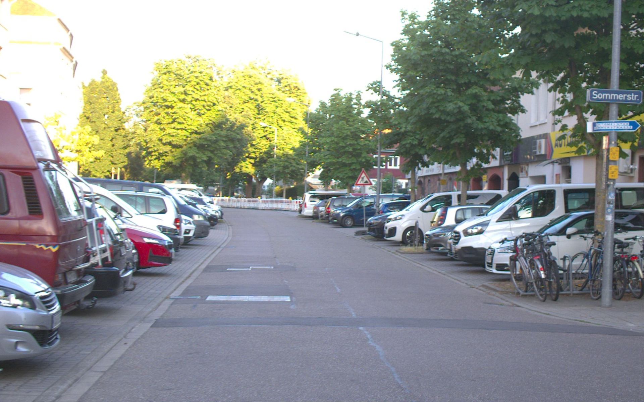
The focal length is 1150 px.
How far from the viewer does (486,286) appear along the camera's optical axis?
22.4 m

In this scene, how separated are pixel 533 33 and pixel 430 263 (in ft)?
30.1

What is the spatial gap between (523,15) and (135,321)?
8608 millimetres

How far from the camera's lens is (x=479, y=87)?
3568 centimetres

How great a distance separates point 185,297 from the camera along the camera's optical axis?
60.3ft

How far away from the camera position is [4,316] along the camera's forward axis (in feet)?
26.5

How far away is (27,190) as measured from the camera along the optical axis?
11.6 m

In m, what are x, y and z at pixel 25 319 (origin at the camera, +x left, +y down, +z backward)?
(2.32, 0.96, -9.07)

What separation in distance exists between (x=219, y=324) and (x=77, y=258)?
2.77 m

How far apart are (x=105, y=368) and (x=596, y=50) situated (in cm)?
1426

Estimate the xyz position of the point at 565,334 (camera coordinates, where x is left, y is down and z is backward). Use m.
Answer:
(-3.03, 1.69, -14.21)

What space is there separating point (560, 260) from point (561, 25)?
3942 millimetres

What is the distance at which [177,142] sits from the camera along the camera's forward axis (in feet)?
224

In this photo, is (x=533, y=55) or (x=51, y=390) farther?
(x=533, y=55)

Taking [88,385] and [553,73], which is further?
[553,73]

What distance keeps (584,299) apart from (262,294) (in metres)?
5.42

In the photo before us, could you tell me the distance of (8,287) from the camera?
925cm

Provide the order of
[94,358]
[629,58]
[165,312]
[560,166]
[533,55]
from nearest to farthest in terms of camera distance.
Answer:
[94,358], [165,312], [629,58], [533,55], [560,166]

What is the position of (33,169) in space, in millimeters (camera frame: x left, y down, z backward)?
(2886, -276, -11561)

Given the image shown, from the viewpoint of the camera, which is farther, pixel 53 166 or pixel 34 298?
pixel 53 166

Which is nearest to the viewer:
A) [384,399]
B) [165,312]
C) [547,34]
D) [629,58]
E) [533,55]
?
[384,399]

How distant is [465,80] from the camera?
34.8 m

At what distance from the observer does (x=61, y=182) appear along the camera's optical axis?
12.3m
